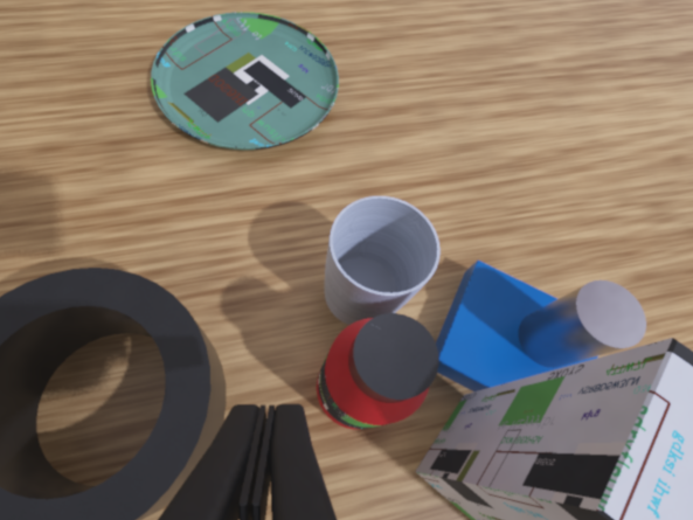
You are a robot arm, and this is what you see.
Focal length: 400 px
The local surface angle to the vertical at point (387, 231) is 2 deg.
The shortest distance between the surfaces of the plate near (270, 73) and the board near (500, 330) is 14.0 cm.
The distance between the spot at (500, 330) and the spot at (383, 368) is 11.5 cm.
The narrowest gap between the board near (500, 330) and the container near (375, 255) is 2.8 cm.
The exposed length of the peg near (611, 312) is 4.8 cm.
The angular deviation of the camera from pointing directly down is 26 deg.
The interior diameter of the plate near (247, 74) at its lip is 13.2 cm.
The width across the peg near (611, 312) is 3.1 cm.
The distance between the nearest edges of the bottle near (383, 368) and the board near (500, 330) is 2.1 cm.
